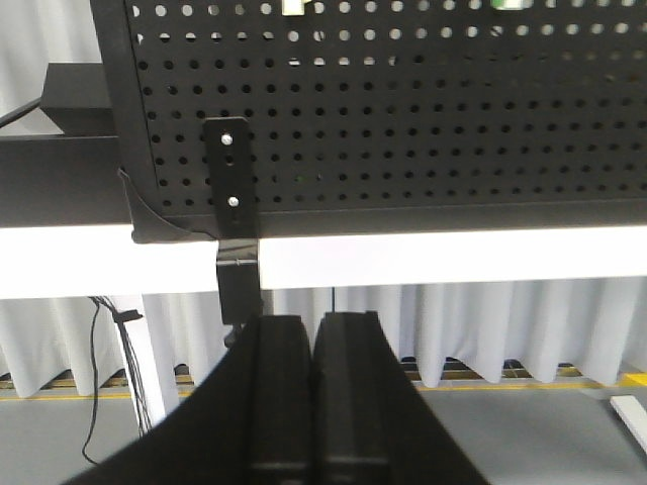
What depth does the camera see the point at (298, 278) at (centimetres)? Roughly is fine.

The z-distance from the camera to the point at (298, 278) is 37 cm.

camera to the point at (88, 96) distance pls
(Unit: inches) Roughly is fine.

The point at (88, 96) has a depth from the camera of 15 in.

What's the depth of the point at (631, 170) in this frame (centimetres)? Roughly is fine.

Along the camera's viewing axis, the point at (631, 170) is 38 cm out.

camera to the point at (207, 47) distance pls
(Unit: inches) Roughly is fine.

The estimated depth of the point at (207, 47) from the camera is 13 in.

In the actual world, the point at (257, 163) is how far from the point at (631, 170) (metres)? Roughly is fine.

In the real scene, the point at (257, 163) and the point at (631, 170) are separated by 0.28 m, point to point.

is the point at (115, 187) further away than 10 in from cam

yes

